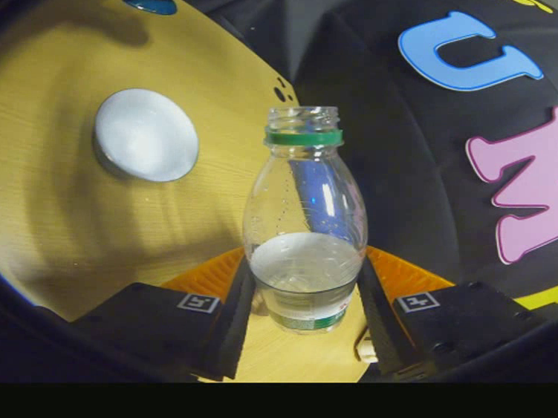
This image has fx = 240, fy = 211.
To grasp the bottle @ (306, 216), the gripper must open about 5.5 cm.
